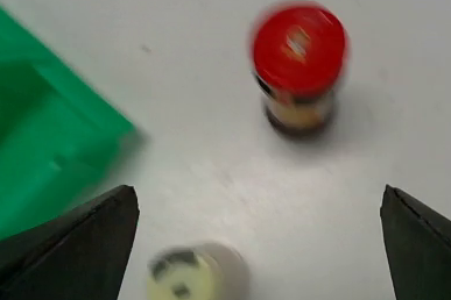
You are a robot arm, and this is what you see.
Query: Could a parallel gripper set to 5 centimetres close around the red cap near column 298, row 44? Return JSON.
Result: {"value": false}
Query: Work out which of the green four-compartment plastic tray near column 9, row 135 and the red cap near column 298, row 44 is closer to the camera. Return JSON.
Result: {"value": "red cap"}
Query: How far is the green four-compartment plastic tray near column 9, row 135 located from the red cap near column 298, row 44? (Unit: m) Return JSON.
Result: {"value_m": 0.311}
